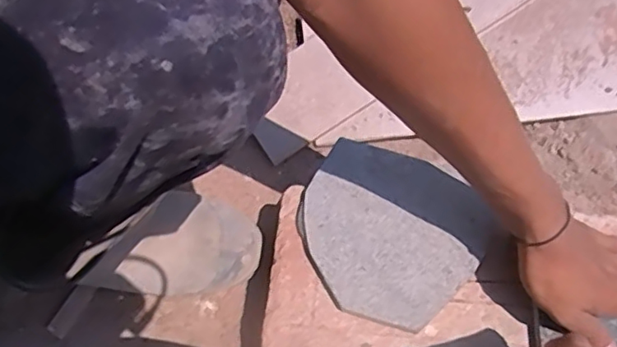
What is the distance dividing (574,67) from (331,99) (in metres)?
0.28

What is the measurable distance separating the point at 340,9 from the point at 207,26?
0.12 metres

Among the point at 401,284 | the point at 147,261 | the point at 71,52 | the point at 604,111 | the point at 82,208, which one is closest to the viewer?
the point at 71,52

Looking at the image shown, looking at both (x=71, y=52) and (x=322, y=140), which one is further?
(x=322, y=140)

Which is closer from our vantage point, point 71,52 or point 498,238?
point 71,52

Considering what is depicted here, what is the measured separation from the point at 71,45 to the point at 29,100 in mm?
31

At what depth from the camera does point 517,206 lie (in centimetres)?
39.6

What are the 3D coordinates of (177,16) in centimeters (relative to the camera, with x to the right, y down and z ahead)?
(-4.6, -5.5, 20.8)

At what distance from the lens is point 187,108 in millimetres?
224

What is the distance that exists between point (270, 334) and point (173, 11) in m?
0.33

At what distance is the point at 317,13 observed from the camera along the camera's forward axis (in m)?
0.32

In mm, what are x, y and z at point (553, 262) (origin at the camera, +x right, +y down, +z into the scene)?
(177, 65, 419)

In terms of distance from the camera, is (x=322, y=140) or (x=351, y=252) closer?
(x=351, y=252)

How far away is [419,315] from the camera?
0.47 m

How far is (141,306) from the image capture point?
1.930ft

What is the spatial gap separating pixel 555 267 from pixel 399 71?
0.20m

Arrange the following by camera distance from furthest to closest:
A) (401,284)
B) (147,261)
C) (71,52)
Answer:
1. (147,261)
2. (401,284)
3. (71,52)

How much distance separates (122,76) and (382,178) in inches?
13.58

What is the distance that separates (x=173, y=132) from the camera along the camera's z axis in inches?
9.25

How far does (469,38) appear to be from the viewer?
1.104ft

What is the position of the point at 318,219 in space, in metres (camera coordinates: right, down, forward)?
(0.009, 0.040, 0.508)

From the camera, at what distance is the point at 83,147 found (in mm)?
239

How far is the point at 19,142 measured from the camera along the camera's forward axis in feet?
0.76
